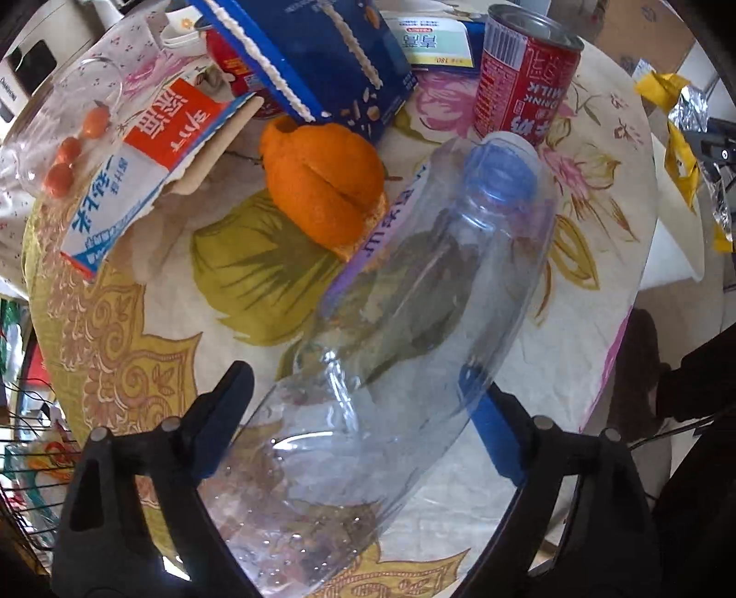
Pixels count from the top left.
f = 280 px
Input: Is the red-and-white carton seen at 143,175 less than 87mm out from the lens?
Output: No
Input: Compute the depth of the red milk can in camera coordinates. In mm, please. A rough figure will do. Leave out the unit.
Output: 88
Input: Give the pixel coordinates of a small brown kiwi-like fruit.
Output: Not found
